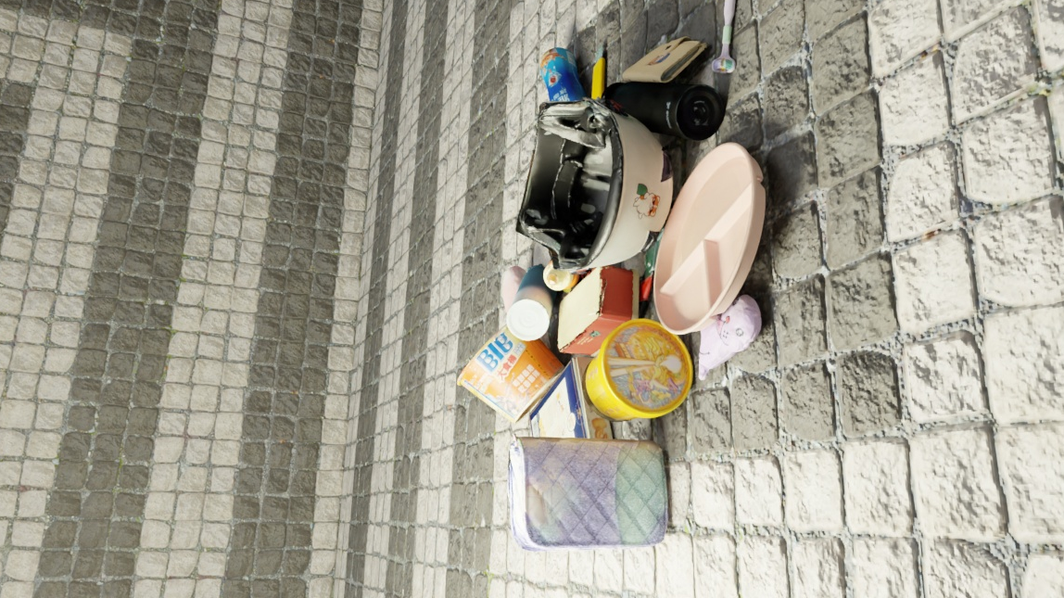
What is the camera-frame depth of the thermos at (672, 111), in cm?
114.5
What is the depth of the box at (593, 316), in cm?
120.0
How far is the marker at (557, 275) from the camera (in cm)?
142.6
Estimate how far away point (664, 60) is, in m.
1.12
